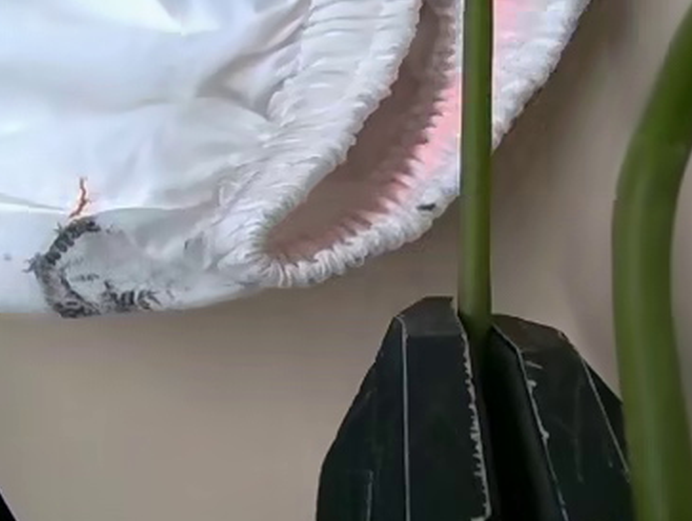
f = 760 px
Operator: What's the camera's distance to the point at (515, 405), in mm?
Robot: 70mm
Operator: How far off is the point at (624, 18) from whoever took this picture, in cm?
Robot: 13.1cm
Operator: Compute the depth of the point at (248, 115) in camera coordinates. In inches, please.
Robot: 6.3in
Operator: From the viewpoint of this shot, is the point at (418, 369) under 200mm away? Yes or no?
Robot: Yes
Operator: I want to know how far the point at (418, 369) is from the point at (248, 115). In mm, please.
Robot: 101mm
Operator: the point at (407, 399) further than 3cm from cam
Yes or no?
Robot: Yes
